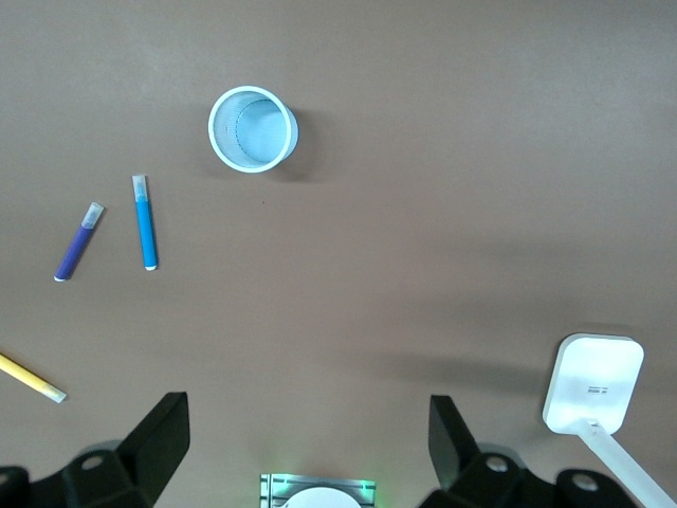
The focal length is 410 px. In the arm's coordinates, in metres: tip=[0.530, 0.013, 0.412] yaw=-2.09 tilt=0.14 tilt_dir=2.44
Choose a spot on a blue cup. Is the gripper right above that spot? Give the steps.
Blue cup: pixel (252, 127)
Going straight down, the gripper lands at: (337, 222)
Gap right in the image ≈ -0.108 m
Gap up in the image ≈ 0.127 m
Image right, in the arm's axes = (cos(yaw), sin(yaw)) = (cos(-2.09), sin(-2.09)) = (-0.496, -0.868)
Image up, in the arm's axes = (-sin(yaw), cos(yaw)) = (0.868, -0.496)
Move = gap right · image right + gap up · image up = -0.108 · (-0.496, -0.868) + 0.127 · (0.868, -0.496) = (0.164, 0.031) m
Target = tip + move = (0.530, 0.013) + (0.164, 0.031) = (0.694, 0.044) m
Distance to move = √(0.164² + 0.031²) = 0.167 m
Lined up (within 0.02 m)? 0.167 ≥ 0.02, so no
